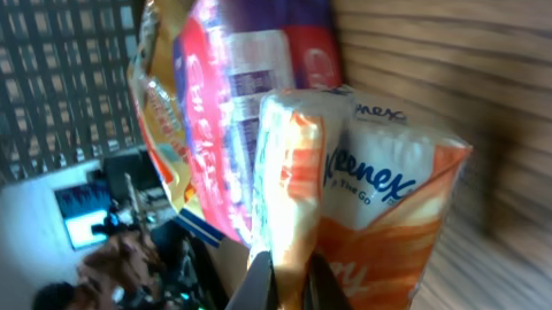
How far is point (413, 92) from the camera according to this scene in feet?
0.444

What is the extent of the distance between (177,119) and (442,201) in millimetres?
227

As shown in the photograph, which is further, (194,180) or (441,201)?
(194,180)

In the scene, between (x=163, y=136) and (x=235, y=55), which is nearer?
(x=235, y=55)

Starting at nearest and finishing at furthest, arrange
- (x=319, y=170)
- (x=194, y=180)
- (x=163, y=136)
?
(x=319, y=170), (x=194, y=180), (x=163, y=136)

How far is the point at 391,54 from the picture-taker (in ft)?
0.462

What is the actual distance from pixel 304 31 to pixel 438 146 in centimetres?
9.1

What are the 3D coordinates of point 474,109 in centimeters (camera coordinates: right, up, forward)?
(6.2, 1.4, 11.4)

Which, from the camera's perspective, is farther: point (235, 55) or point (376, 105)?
point (235, 55)

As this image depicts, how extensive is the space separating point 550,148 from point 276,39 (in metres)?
0.105

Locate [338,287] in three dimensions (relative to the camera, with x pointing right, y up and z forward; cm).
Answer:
(1.2, -2.6, 7.4)

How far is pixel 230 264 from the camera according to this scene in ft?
1.476

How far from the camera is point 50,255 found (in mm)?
2895

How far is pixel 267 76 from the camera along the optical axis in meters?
0.154

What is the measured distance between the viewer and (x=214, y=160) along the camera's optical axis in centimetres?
18.2

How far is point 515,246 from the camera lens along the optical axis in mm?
112

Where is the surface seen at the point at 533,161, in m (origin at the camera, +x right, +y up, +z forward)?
(0.072, -0.002, 0.101)

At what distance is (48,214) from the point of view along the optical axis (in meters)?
2.823

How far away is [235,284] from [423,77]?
0.385m

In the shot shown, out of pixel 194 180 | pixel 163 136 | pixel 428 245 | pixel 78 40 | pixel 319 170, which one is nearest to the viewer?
pixel 319 170

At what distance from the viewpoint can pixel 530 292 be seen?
11.0 centimetres

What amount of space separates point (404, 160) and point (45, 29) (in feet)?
1.540

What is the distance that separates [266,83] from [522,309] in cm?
11.9
